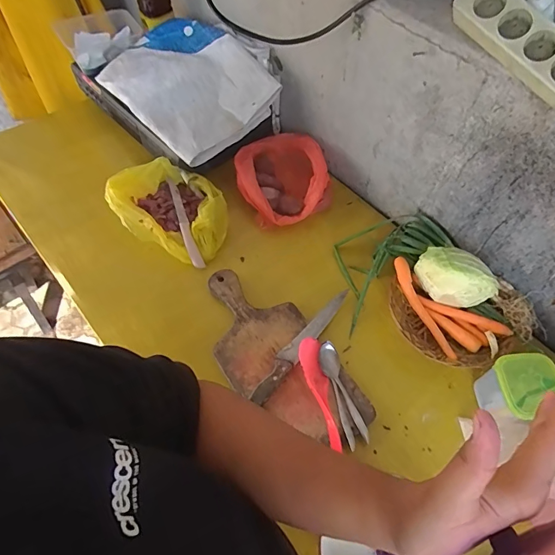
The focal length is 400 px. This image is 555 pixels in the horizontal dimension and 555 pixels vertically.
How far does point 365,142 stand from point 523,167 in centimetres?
31.2

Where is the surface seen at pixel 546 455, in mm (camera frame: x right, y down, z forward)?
(151, 99, 219)

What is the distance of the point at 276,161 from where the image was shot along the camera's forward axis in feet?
3.108

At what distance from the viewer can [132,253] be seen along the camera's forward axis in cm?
85.0

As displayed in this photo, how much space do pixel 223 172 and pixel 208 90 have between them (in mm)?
172

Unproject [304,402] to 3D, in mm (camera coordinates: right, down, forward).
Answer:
(45, 203, 658)

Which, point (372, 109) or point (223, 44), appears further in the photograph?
point (223, 44)

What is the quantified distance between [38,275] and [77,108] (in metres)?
0.912

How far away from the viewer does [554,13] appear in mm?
517

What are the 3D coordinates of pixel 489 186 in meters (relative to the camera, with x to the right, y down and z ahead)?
(0.355, -0.152, 0.651)

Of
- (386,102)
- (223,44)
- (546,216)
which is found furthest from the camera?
(223,44)

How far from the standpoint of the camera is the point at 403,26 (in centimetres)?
59.8

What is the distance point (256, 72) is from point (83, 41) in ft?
1.639

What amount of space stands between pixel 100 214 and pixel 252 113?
1.285 ft

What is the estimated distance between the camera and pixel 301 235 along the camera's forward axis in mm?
847

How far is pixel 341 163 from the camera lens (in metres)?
0.915

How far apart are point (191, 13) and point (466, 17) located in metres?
0.691

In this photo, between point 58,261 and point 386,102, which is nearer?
point 386,102

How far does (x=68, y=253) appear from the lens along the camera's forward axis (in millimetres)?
855

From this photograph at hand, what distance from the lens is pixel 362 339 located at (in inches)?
28.68

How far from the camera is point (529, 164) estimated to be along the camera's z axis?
57.7cm

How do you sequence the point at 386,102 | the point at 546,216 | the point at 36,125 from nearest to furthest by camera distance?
the point at 546,216 → the point at 386,102 → the point at 36,125

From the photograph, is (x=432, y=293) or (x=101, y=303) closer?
(x=432, y=293)
